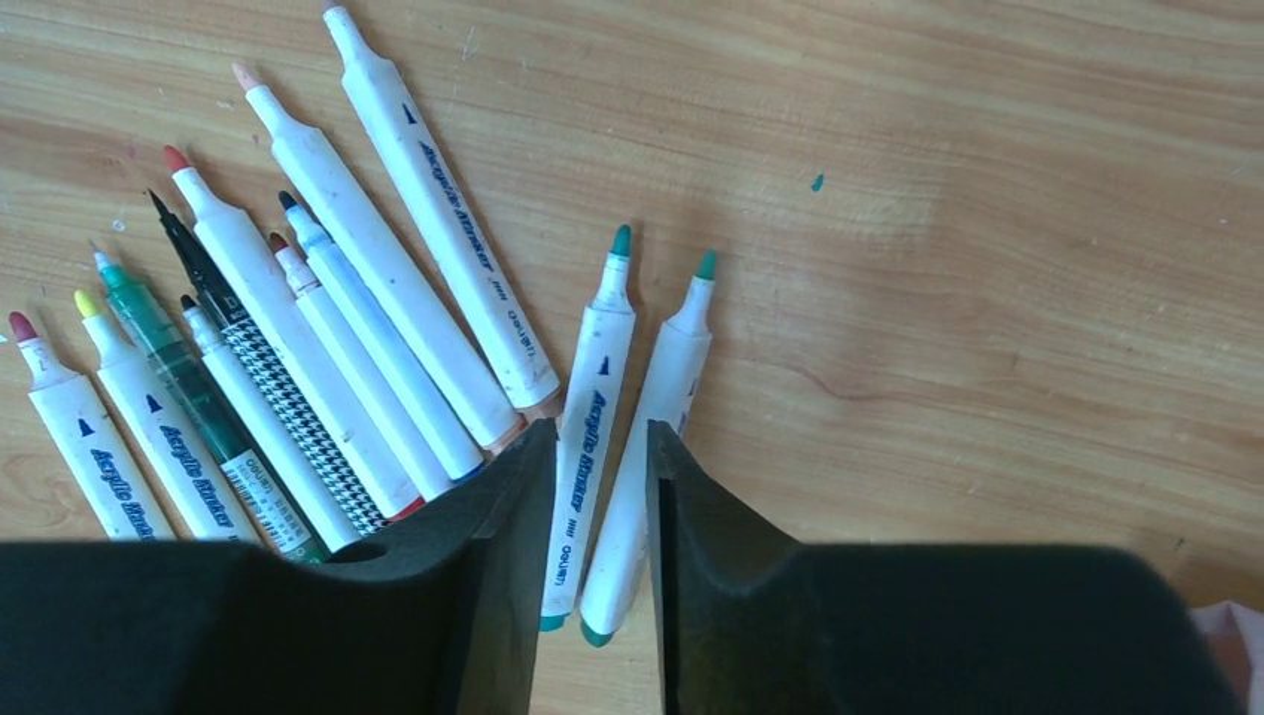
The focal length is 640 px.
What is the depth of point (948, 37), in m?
0.139
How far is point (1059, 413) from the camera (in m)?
0.160
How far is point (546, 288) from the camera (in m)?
0.161
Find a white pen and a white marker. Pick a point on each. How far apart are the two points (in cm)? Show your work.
White pen: at (388, 112), depth ~ 14.7 cm
White marker: at (304, 155), depth ~ 15.2 cm
Offset in the image plane ~ 2.3 cm
Depth offset = 15.2 - 14.7 = 0.5 cm
Distance = sqrt(offset in the image plane**2 + depth offset**2) = sqrt(2.3**2 + 0.5**2) = 2.4 cm
